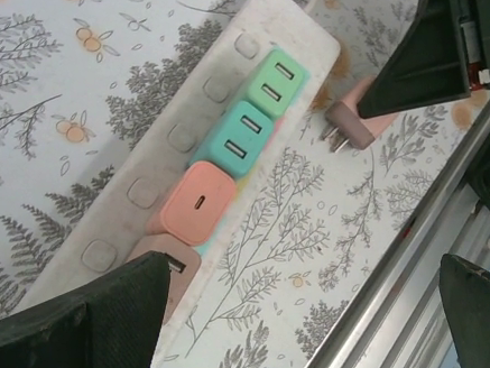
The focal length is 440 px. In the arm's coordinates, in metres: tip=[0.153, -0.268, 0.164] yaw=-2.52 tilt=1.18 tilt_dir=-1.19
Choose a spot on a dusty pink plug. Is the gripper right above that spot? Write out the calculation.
Dusty pink plug: at (353, 131)
Going straight down, the gripper lands at: (200, 284)
Offset right in the picture ≈ 0.113 m
Offset up in the picture ≈ 0.121 m
Picture right, in the arm's axes = (cos(yaw), sin(yaw)) = (cos(-2.52), sin(-2.52)) = (-0.813, -0.582)
Picture up, in the arm's axes = (-sin(yaw), cos(yaw)) = (0.582, -0.813)
Move = offset right * picture right + offset up * picture up = 0.113 * (-0.813, -0.582) + 0.121 * (0.582, -0.813) = (-0.021, -0.164) m
Goal = tip + move = (0.153, -0.268) + (-0.021, -0.164) = (0.132, -0.432) m
Length of the move = sqrt((-0.021)^2 + (-0.164)^2) = 0.165 m
Lined up (within 0.02 m)? 0.165 >= 0.02, so no
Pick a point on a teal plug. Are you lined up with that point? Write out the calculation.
Teal plug: at (233, 143)
Going straight down, the gripper lands at: (200, 284)
Offset right in the picture ≈ 0.000 m
Offset up in the picture ≈ 0.071 m
Picture right, in the arm's axes = (cos(yaw), sin(yaw)) = (cos(-2.52), sin(-2.52)) = (-0.813, -0.582)
Picture up, in the arm's axes = (-sin(yaw), cos(yaw)) = (0.582, -0.813)
Move = offset right * picture right + offset up * picture up = 0.000 * (-0.813, -0.582) + 0.071 * (0.582, -0.813) = (0.041, -0.058) m
Goal = tip + move = (0.153, -0.268) + (0.041, -0.058) = (0.194, -0.326) m
Length of the move = sqrt(0.041^2 + (-0.058)^2) = 0.071 m
Lined up (within 0.02 m)? 0.071 >= 0.02, so no
